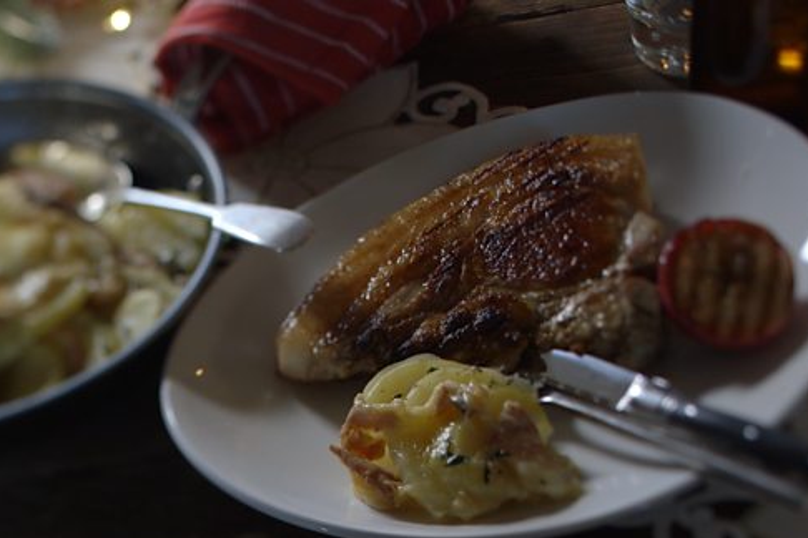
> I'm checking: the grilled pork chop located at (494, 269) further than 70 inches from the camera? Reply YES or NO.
NO.
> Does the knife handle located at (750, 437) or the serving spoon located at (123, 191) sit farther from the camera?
serving spoon
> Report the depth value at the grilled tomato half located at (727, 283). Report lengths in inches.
27.5
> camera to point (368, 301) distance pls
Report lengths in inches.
31.6
